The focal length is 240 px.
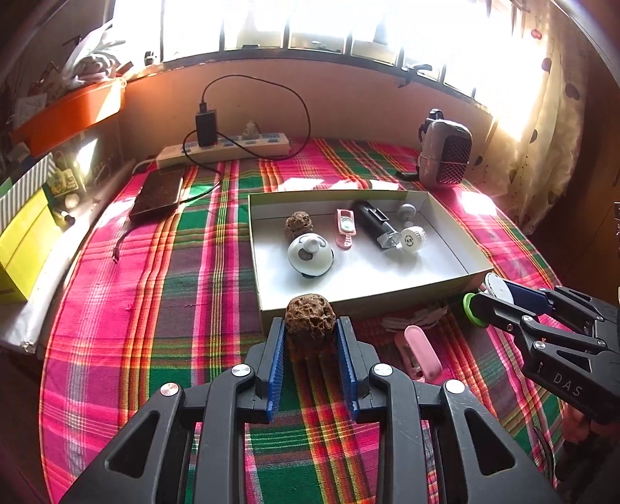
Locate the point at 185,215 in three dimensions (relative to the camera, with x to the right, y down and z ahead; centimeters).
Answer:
(-15.5, -6.0, 26.5)

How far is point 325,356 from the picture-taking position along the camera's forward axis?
16.7 cm

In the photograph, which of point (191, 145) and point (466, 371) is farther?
point (191, 145)

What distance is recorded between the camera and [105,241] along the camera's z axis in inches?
8.75

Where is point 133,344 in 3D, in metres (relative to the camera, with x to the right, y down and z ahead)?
(-0.146, 0.067, 0.149)

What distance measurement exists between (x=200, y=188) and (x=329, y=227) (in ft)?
0.660

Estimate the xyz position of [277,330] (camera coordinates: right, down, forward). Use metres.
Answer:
(-0.015, 0.030, 0.104)

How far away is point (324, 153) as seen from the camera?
442 millimetres

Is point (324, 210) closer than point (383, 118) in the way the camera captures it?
Yes

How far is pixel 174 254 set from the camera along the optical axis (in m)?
0.221

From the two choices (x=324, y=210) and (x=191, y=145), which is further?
(x=191, y=145)

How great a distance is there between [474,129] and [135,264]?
0.886 metres

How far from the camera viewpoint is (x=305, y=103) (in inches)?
17.69

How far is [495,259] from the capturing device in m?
0.268

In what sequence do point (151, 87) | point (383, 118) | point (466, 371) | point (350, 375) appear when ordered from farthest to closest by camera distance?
1. point (383, 118)
2. point (151, 87)
3. point (466, 371)
4. point (350, 375)

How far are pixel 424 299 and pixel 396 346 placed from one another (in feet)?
0.167

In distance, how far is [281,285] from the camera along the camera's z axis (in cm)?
20.5

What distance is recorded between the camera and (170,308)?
17.9cm

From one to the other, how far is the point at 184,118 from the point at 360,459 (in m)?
0.616

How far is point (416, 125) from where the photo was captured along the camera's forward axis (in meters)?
0.516

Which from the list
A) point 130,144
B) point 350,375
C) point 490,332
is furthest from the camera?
point 130,144

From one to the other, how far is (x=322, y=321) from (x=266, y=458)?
0.101m

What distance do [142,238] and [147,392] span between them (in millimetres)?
179
